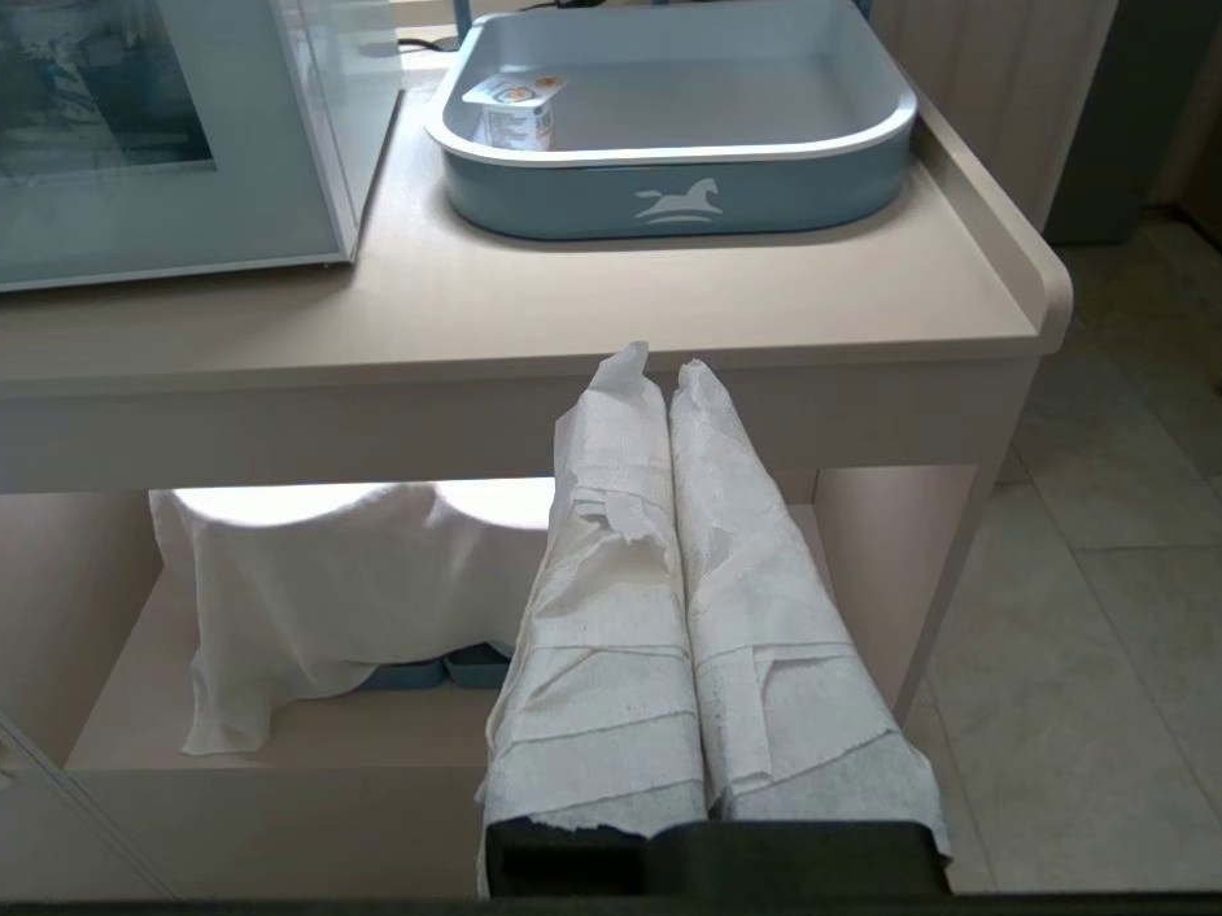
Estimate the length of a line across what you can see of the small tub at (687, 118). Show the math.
Real size ≈ 33.4 cm
Opposite edges: (428, 129), (914, 109)
Size in pixels = √((914 − 428)² + (129 − 109)²) = 486 px
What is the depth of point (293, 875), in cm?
103.3
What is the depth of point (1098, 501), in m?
1.544
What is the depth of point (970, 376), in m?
0.493
